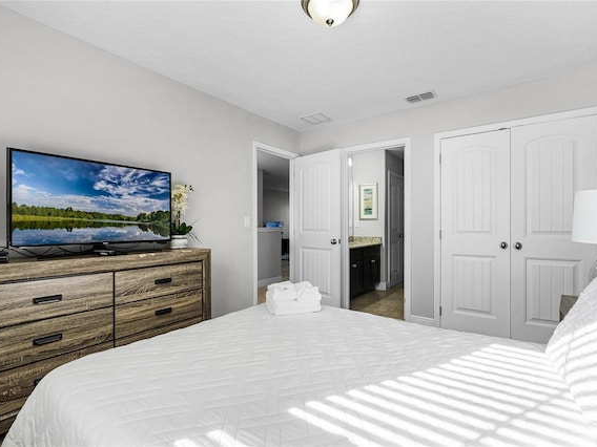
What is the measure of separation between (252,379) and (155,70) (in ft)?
9.18

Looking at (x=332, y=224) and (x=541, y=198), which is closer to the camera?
(x=541, y=198)

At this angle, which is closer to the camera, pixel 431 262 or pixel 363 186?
pixel 431 262

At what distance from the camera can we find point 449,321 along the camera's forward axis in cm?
340

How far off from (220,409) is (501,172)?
11.0ft

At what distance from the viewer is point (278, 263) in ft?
21.2

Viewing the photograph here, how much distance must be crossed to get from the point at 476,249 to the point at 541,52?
72.0 inches

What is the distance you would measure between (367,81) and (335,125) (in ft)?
4.18

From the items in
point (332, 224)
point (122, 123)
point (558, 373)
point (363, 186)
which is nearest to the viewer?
point (558, 373)

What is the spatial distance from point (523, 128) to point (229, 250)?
325 cm

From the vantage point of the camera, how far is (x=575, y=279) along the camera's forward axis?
109 inches

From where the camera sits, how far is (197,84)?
10.1ft

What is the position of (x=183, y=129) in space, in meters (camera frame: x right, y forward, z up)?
(-1.12, 3.06, 0.91)

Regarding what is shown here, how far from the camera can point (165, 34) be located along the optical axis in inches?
89.8

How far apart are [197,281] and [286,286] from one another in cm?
94

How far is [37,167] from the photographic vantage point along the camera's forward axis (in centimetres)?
198

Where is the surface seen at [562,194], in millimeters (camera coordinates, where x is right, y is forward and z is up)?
(2428, 2815, 265)

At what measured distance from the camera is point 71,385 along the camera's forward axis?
1077 mm

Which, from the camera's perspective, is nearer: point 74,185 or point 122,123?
point 74,185

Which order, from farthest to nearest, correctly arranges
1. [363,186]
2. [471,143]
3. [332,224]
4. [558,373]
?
[363,186] → [332,224] → [471,143] → [558,373]

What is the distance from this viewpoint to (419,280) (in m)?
3.60

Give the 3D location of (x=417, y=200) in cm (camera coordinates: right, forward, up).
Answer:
(140, 363, 26)

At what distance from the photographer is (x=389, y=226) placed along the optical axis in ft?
19.4
